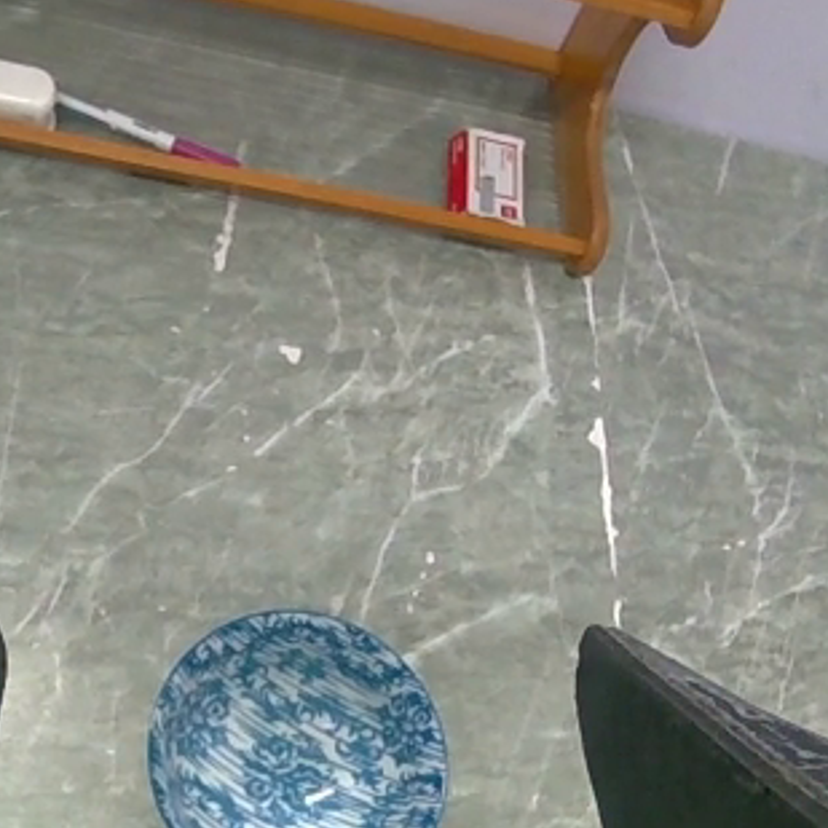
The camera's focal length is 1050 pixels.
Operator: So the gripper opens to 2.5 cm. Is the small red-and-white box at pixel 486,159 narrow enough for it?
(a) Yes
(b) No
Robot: b
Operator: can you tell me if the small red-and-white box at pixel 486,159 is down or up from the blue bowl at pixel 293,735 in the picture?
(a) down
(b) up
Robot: b
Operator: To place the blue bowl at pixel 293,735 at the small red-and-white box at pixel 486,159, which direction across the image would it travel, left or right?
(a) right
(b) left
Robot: a
